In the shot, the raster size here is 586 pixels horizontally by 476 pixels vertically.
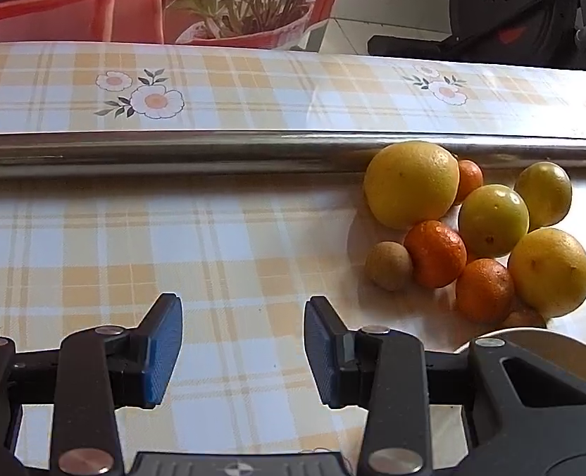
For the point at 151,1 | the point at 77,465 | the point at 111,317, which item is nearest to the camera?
the point at 77,465

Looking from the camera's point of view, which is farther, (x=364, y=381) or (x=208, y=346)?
(x=208, y=346)

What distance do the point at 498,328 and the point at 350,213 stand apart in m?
0.118

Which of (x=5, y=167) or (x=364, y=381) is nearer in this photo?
(x=364, y=381)

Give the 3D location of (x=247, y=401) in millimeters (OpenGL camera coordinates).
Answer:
(-20, -78, -242)

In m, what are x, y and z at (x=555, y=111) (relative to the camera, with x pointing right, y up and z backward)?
(0.283, 0.127, -0.502)

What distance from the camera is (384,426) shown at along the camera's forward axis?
7.4 cm

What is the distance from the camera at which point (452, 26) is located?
4.510 ft

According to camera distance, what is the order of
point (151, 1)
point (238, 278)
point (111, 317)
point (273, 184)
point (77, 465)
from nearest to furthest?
point (77, 465) → point (111, 317) → point (238, 278) → point (273, 184) → point (151, 1)

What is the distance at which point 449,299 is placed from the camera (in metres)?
0.309

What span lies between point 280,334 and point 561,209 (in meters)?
0.227

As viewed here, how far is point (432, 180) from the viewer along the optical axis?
30.3 centimetres

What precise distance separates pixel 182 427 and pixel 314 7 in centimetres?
94.5

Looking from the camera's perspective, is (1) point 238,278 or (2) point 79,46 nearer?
(1) point 238,278

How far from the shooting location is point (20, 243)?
25.7 centimetres

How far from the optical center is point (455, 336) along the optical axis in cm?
29.4

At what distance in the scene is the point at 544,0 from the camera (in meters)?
1.039

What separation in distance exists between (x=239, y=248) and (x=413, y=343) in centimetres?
20.3

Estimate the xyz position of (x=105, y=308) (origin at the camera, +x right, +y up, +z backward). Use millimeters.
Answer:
(-93, -36, -251)

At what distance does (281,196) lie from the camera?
328mm

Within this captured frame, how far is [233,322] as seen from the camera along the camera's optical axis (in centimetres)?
26.6

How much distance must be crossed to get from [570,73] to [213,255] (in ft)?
1.794

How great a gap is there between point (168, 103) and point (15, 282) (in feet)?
0.571
